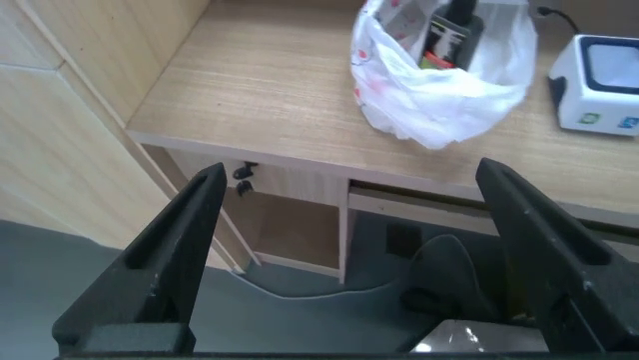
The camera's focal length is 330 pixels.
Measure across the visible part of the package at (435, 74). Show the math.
Physical size ≈ 22.4 cm
Opposite edges: (352, 74), (533, 74)
Size in the image = 533 − 352 = 181 px
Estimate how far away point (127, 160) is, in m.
0.513
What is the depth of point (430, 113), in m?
0.326
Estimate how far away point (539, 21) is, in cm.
56.6
